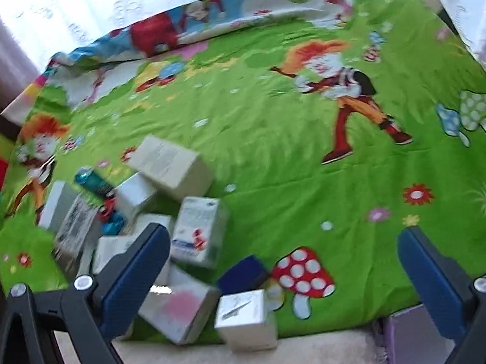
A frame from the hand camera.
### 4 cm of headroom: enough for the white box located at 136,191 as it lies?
No.

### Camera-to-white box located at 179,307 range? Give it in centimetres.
~21.0 cm.

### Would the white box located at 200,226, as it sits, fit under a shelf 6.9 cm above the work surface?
Yes.

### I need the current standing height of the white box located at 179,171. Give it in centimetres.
~5.2 cm.

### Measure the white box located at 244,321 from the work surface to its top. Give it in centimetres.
~5.1 cm.

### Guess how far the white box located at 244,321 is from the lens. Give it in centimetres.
~18.6 cm.

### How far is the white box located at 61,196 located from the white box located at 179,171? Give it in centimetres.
~22.9 cm.

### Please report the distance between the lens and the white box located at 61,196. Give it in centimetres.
~30.9 cm.

